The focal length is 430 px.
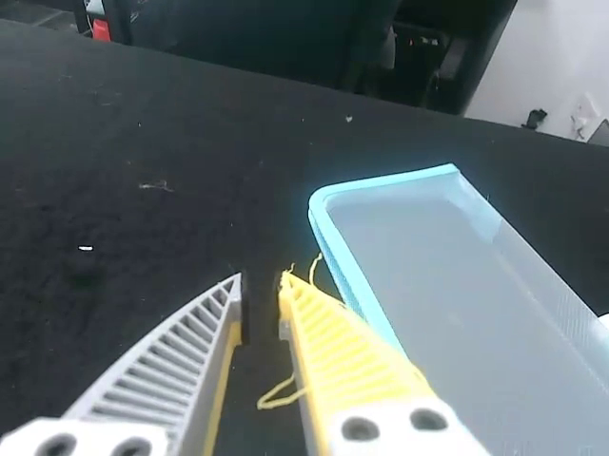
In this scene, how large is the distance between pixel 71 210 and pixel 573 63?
156.6 cm

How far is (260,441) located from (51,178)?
0.770ft

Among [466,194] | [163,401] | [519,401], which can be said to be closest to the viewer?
[163,401]

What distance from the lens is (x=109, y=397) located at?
83 mm

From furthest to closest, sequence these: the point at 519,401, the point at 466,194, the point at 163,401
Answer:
the point at 466,194 → the point at 519,401 → the point at 163,401

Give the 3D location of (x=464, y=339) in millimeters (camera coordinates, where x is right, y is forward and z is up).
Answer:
(101, 256, -69)

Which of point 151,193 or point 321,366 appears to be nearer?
point 321,366

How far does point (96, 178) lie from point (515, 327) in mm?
300

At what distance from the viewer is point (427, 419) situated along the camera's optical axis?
7.8 cm

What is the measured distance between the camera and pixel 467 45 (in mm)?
1398

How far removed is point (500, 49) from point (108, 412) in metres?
1.718

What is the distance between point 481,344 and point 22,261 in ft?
0.900

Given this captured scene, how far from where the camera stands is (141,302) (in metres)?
0.244

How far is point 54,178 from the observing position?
0.312 m

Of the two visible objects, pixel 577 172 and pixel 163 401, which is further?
pixel 577 172

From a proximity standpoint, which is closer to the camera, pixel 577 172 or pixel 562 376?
pixel 562 376

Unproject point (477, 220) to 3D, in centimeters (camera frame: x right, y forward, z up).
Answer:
(14.1, 33.2, 0.1)

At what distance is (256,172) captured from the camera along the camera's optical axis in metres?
0.343

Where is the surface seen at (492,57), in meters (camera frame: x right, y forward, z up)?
(0.698, 1.524, 0.579)

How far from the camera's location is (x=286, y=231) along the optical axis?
0.299m

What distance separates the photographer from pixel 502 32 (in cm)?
147.2

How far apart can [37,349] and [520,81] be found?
1.669 m

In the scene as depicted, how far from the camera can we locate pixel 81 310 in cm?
23.6
